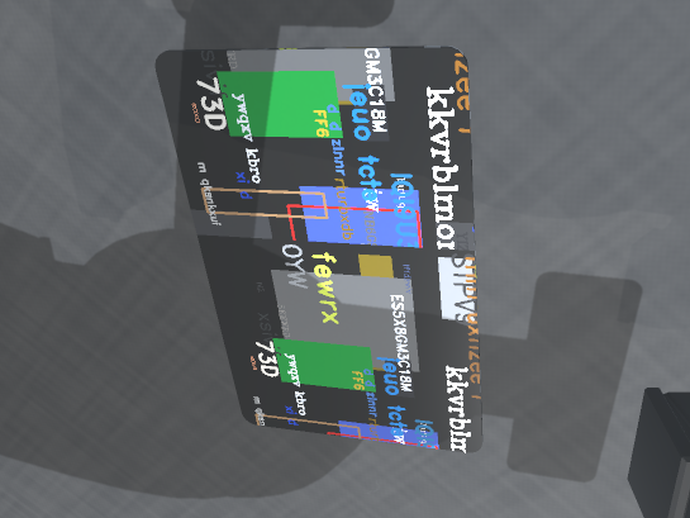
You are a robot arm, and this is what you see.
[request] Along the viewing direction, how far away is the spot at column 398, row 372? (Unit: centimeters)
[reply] Estimated at 15.5 cm.
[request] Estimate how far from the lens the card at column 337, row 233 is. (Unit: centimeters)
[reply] I'd estimate 14.1 cm.
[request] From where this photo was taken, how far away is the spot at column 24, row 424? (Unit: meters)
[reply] About 0.204 m.
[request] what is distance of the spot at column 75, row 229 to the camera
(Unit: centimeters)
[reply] The depth is 16.1 cm.
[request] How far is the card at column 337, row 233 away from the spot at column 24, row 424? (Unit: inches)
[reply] Estimated: 4.5 in.
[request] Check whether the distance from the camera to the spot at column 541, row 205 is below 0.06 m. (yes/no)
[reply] No.
